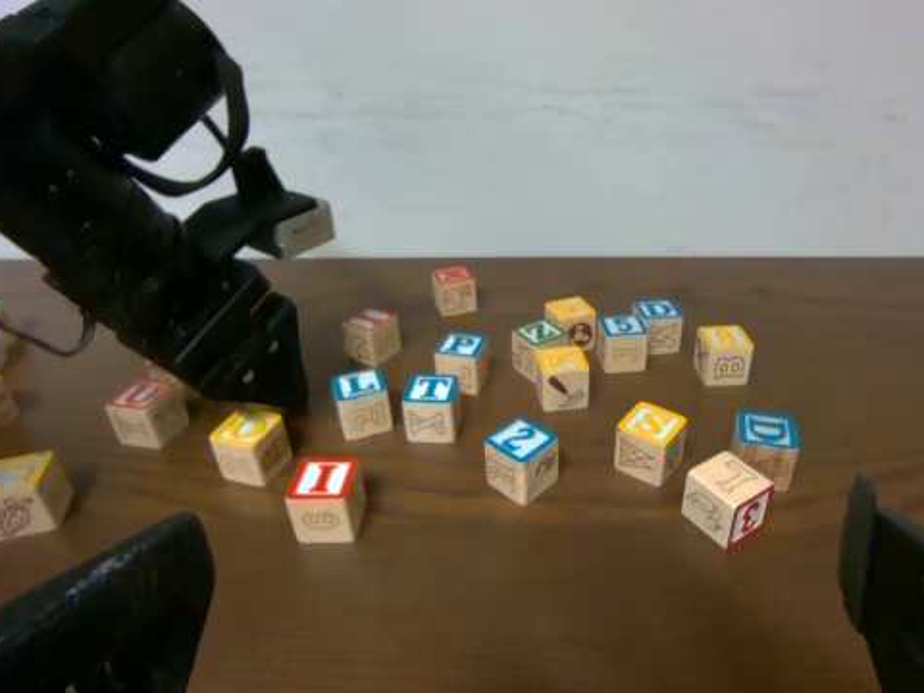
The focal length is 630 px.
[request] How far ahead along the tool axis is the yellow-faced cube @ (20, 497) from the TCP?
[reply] about 6.9 inches
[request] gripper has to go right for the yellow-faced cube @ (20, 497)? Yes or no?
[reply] no
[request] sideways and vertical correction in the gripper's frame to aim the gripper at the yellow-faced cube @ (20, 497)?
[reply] left: 9.9 inches, down: 5.0 inches
